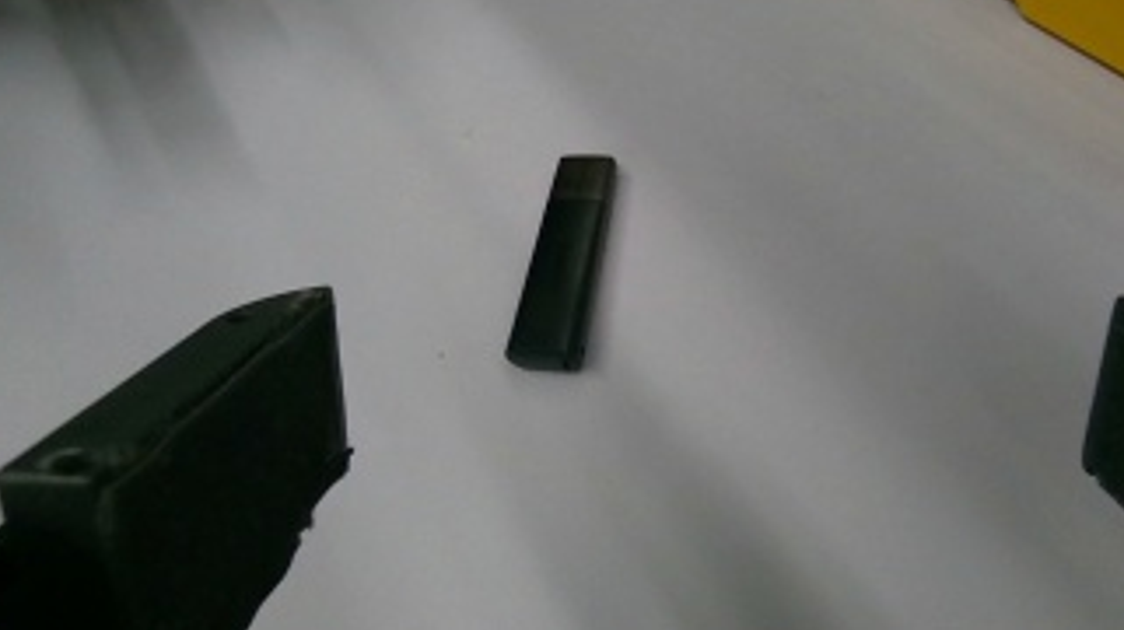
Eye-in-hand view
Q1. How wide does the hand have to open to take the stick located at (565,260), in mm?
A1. 17 mm

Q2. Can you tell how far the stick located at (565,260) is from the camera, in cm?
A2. 18.9 cm

